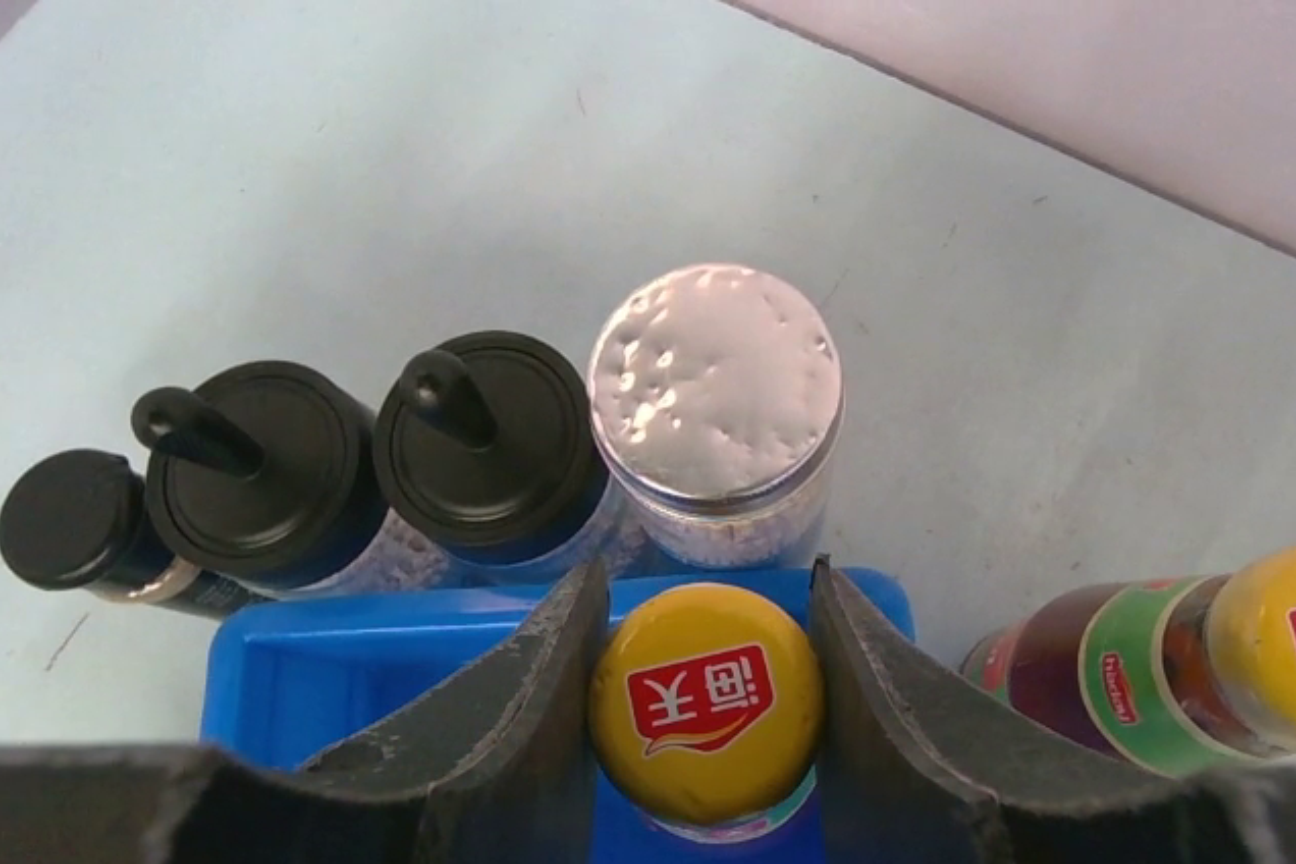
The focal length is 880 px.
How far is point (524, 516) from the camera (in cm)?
23.1
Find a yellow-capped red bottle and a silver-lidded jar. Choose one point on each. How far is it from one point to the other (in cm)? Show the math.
Yellow-capped red bottle: at (708, 691), depth ≈ 11.8 cm
Silver-lidded jar: at (714, 375), depth ≈ 19.3 cm
Offset across the image ≈ 5.2 cm
Depth offset = 19.3 − 11.8 = 7.5 cm
Distance = √(offset across the image² + depth offset²) = √(5.2² + 7.5²) = 9.1 cm
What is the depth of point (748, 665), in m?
0.120
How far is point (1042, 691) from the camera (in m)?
0.211
